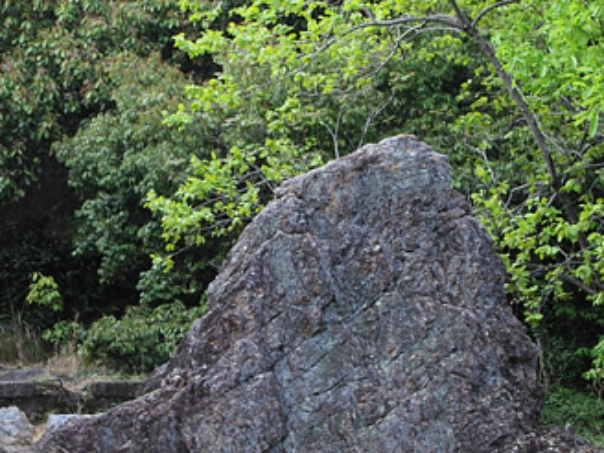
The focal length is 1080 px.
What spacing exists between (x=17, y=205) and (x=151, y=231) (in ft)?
13.6

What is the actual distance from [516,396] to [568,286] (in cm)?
444

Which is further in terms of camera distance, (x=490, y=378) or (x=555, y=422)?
(x=555, y=422)

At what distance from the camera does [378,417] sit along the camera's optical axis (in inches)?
240

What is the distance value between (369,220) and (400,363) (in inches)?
36.8

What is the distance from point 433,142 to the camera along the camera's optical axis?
1025cm

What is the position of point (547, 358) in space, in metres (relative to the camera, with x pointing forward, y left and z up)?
(10.30, -2.35, -1.26)

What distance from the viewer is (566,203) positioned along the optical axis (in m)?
8.39

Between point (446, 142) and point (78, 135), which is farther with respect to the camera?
point (78, 135)

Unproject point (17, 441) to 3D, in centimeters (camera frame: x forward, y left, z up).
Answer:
(845, 223, -168)

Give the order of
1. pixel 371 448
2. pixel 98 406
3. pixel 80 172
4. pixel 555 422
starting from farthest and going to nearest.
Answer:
pixel 80 172 → pixel 98 406 → pixel 555 422 → pixel 371 448

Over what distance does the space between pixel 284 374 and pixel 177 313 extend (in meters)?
5.21

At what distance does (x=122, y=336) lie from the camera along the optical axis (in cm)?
1114

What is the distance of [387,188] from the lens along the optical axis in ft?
21.8

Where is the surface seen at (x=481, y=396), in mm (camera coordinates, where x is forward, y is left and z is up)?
(6165, -1030, -977)

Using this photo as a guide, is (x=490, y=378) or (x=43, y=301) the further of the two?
(x=43, y=301)

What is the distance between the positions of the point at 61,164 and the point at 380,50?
6.64 m

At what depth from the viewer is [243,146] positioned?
10638 mm

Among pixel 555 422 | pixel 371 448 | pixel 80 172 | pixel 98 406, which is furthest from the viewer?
pixel 80 172

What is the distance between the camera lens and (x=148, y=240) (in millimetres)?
11900

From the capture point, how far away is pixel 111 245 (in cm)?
1239

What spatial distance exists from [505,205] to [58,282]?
747cm

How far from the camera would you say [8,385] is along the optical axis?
401 inches
